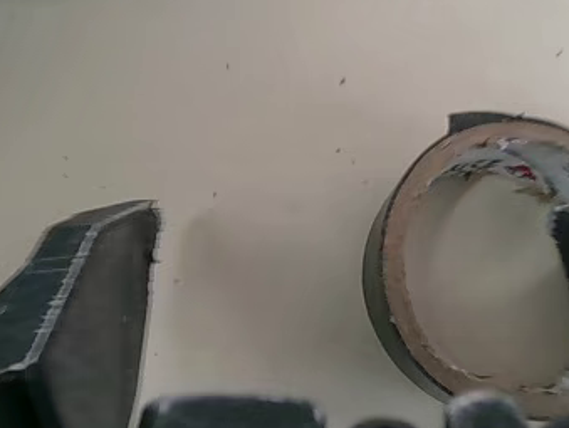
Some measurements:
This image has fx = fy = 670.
(1) What depth does the camera see the surface at column 480, row 217 at?
[1] 59 mm
[2] 120 mm
[3] 84 mm
[4] 172 mm
Solution: 2
(2) Tell me if the surface at column 537, row 405 is nearer to the camera than 50 mm.
[1] No
[2] Yes
Solution: 1
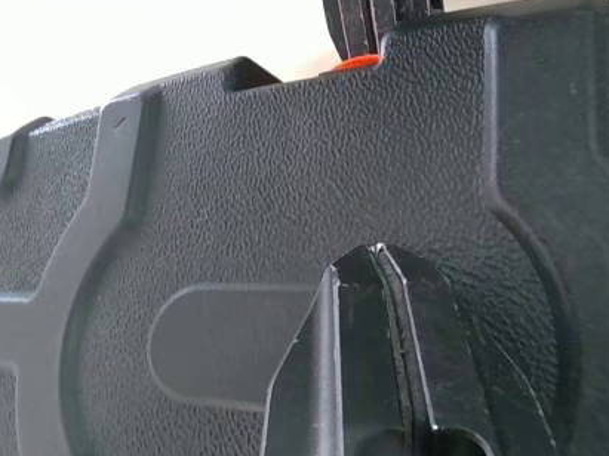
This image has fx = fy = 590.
(3) What depth does the camera see the surface at column 535, row 153 at?
[1] 101 mm
[2] 154 mm
Solution: 1
(4) Tell me if the surface at column 399, row 5 is nearer to the camera than 84 mm.
[1] No
[2] Yes
Solution: 1
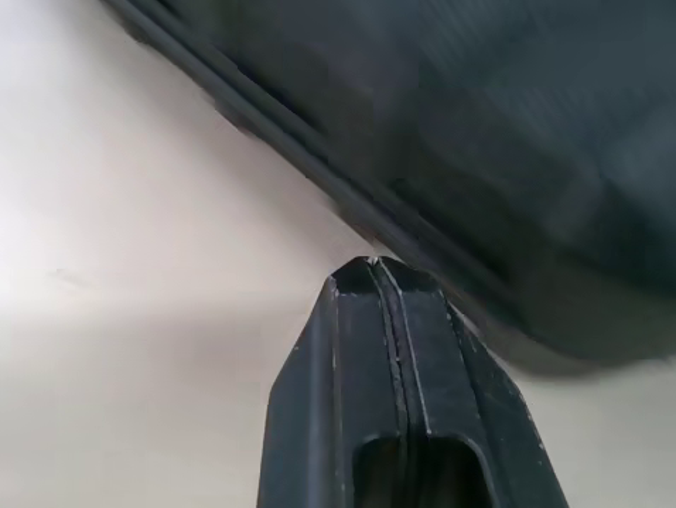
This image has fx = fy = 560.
(5) What depth does the camera see the surface at column 379, row 276 at?
[1] 45 mm
[2] 79 mm
[3] 14 mm
[4] 25 mm
Solution: 2
(6) Tell me if the surface at column 429, row 382 is nearer to the camera than 50 mm.
[1] No
[2] Yes
Solution: 1
